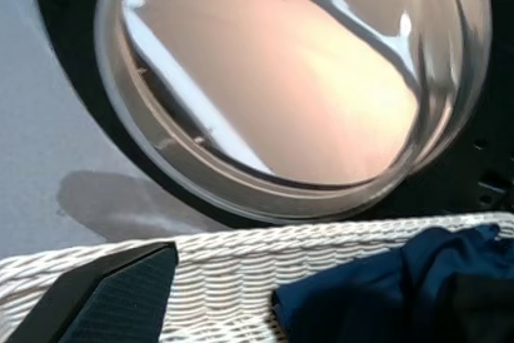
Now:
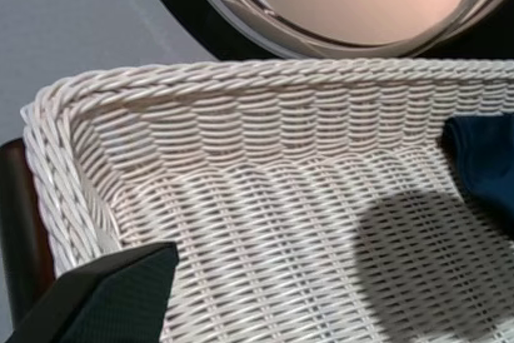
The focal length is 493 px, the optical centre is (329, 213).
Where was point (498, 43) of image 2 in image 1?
[428, 194]
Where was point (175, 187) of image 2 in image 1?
out of view
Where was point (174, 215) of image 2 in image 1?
out of view
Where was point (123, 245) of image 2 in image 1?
out of view
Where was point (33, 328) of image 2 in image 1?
on the gripper
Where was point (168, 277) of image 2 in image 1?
on the gripper
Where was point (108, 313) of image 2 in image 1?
on the gripper
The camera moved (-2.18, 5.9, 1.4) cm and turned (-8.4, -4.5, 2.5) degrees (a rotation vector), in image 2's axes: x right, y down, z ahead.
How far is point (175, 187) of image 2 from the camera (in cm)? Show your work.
In image 1: out of view, so can't triangulate
Estimated depth: about 27.7 cm
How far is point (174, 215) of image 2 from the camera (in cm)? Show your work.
In image 1: out of view, so can't triangulate
Estimated depth: about 26.5 cm
